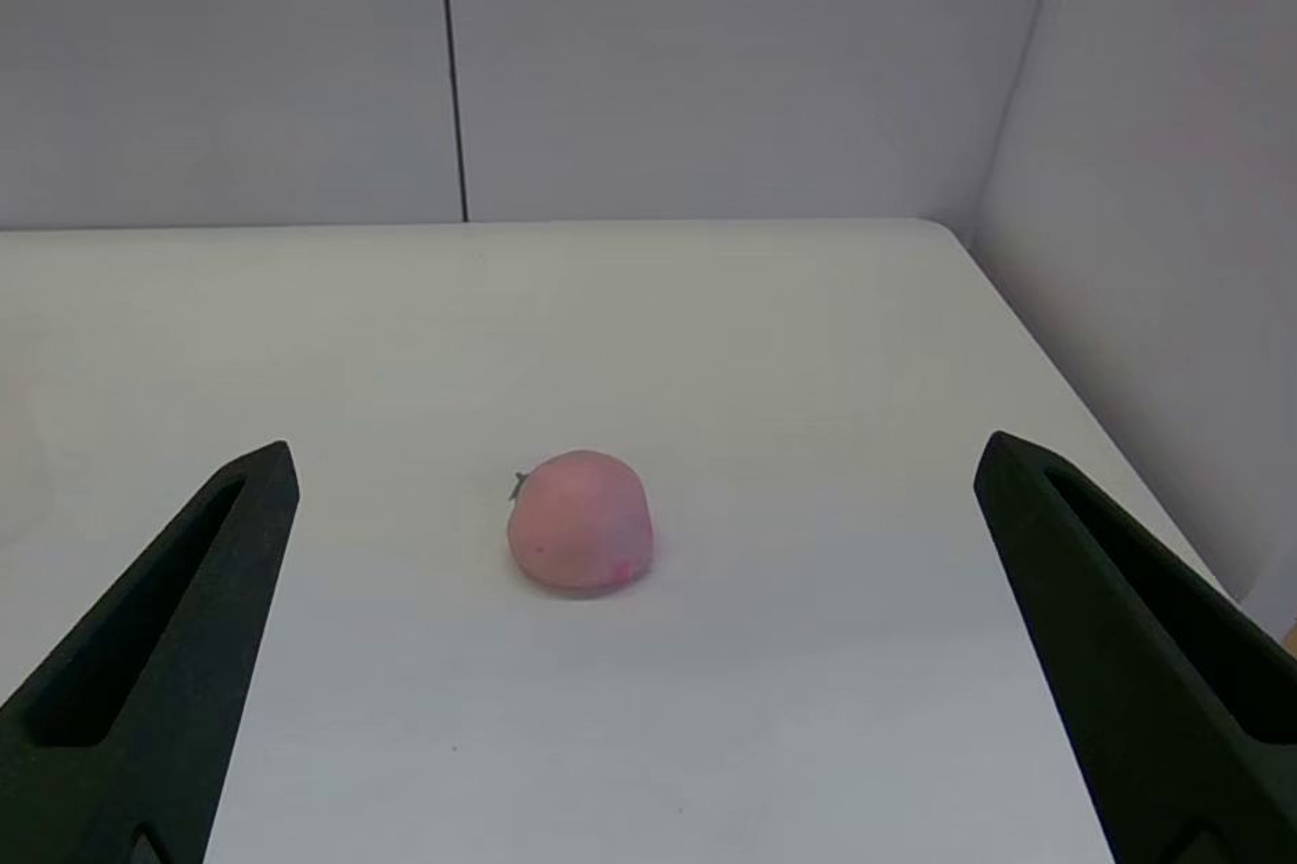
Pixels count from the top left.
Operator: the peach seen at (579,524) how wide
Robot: 5.6 centimeters
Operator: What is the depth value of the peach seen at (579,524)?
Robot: 33.9 centimeters
